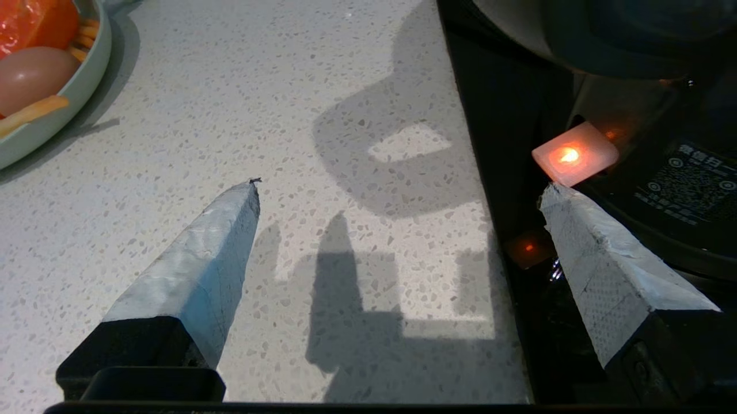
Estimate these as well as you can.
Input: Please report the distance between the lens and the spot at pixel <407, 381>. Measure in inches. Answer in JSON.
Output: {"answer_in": 5.8}
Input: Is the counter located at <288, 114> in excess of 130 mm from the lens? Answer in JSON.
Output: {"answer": true}
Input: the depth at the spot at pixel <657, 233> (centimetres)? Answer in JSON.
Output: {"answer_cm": 13.3}
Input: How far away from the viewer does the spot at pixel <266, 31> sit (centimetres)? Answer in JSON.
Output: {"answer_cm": 27.7}
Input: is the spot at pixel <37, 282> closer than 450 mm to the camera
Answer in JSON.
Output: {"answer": true}
